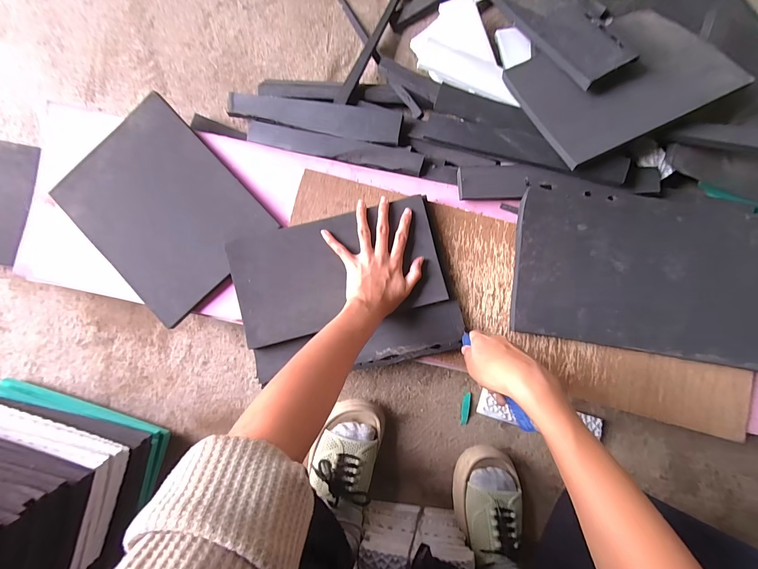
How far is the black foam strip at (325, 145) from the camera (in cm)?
51.2
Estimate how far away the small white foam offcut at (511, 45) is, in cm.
50.9
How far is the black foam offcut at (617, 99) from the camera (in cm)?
45.1
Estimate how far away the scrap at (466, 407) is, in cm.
53.0
